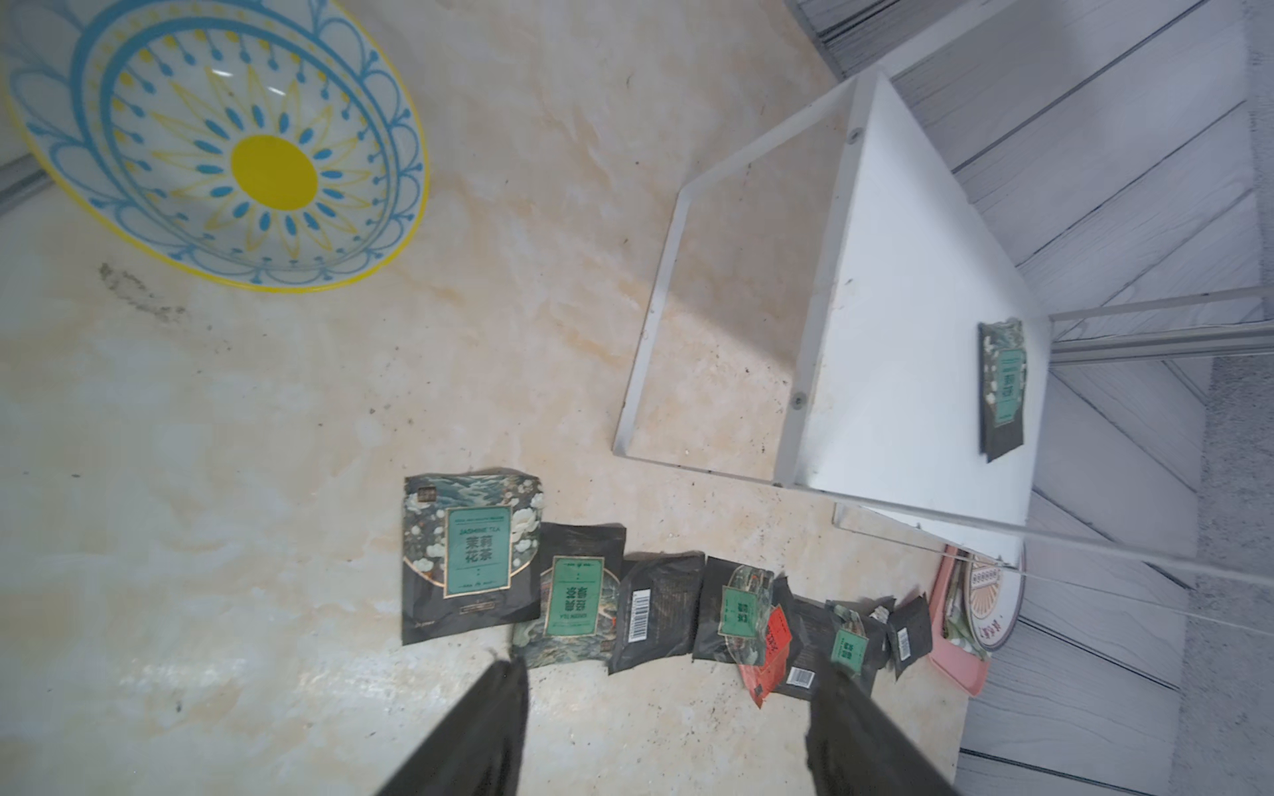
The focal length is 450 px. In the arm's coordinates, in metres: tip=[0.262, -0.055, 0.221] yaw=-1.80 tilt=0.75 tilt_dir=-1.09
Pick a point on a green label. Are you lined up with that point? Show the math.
Green label: pixel (1006, 383)
Going straight down, the gripper lands at: (451, 510)
Error right in the picture ≈ 0.317 m
Error up in the picture ≈ 0.073 m
Picture right, in the arm's axes = (cos(yaw), sin(yaw)) = (cos(-1.80), sin(-1.80)) = (-0.227, -0.974)
Picture up, in the arm's axes = (-sin(yaw), cos(yaw)) = (0.974, -0.227)
Move = error right · picture right + error up · picture up = 0.317 · (-0.227, -0.974) + 0.073 · (0.974, -0.227) = (-0.001, -0.325) m
Target = tip + move = (0.262, -0.055) + (-0.001, -0.325) = (0.261, -0.380) m
Length of the move = √((-0.001)² + (-0.325)²) = 0.325 m
Lined up (within 0.02 m)? 0.325 ≥ 0.02, so no
